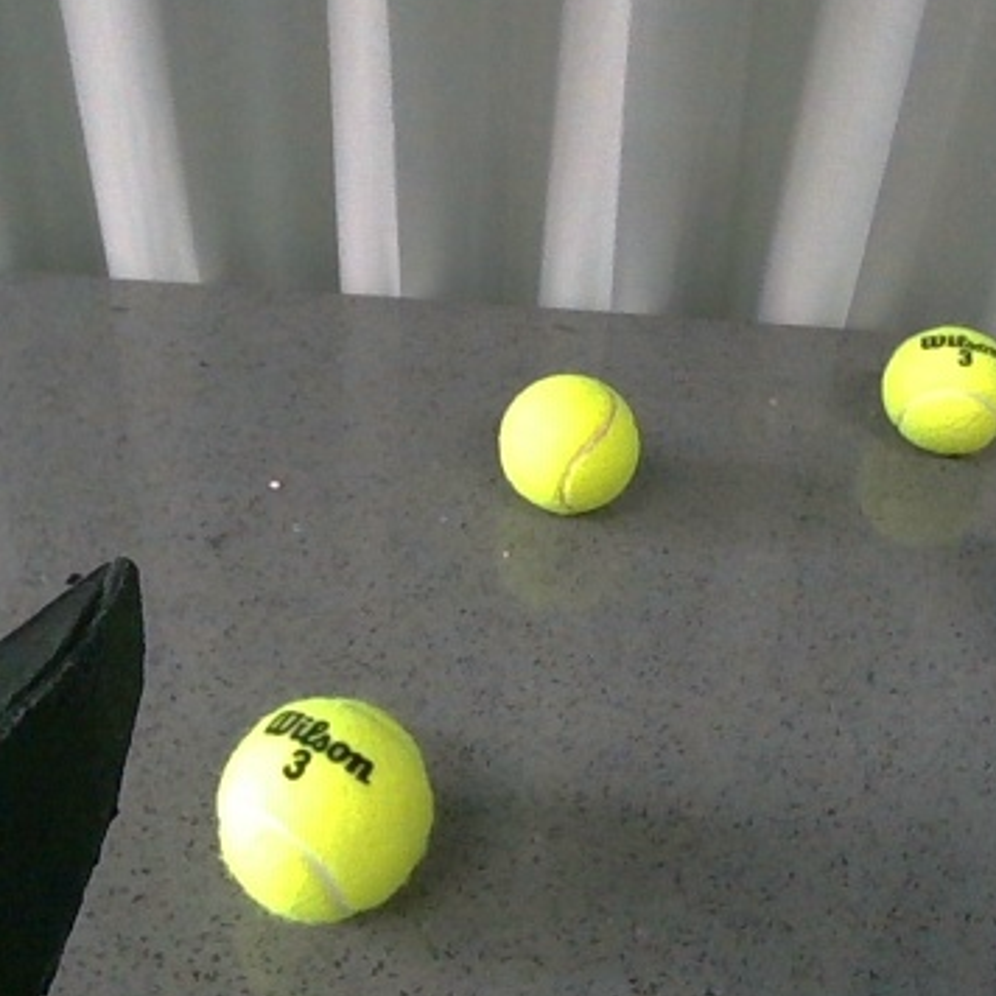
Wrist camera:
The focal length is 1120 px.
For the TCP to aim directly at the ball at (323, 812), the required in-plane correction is 5.7 centimeters left and 20.5 centimeters down.
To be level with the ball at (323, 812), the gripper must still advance 14.2 centimeters.
